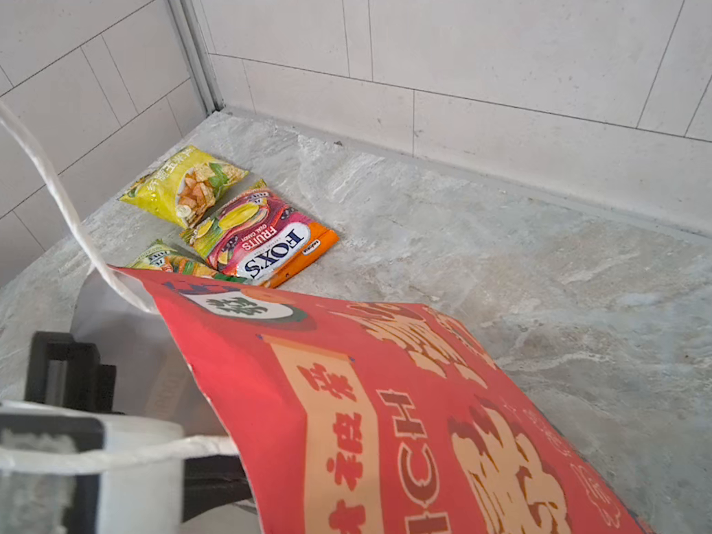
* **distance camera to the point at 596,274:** 0.49 m
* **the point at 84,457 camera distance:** 0.09 m
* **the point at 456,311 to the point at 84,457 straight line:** 0.41 m
